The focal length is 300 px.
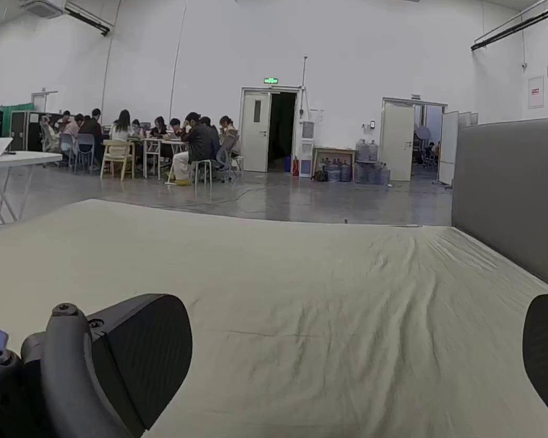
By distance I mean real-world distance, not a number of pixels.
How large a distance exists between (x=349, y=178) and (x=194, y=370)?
6.498 meters

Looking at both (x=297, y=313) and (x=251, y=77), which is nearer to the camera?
(x=297, y=313)

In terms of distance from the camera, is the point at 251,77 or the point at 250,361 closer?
the point at 250,361

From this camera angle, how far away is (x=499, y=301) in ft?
1.973

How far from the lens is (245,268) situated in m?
0.905

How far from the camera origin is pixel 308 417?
1.260 ft

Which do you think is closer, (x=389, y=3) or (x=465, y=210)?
(x=465, y=210)

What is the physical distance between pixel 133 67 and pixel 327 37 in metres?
5.512

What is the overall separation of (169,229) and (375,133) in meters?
6.709

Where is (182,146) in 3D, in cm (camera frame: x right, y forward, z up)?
(-173.1, 530.1, 125.1)

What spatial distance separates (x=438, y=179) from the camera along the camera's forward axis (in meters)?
6.991

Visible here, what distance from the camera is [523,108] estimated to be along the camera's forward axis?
19.146ft

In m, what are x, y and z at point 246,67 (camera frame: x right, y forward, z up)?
(-0.852, 6.921, 3.733)

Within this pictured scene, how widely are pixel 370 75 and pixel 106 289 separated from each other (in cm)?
742.7

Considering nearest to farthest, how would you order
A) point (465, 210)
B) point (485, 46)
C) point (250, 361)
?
point (250, 361) < point (465, 210) < point (485, 46)

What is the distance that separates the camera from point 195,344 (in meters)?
0.553

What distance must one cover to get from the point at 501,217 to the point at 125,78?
9.215 m

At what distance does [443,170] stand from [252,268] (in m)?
7.023

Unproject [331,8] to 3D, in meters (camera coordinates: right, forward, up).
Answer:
(1.203, 6.186, 5.314)

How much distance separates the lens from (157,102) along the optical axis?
746.6cm

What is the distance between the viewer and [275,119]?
7.460 meters

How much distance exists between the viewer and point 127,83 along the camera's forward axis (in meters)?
7.455

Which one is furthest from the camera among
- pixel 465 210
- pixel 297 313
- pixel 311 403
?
pixel 465 210
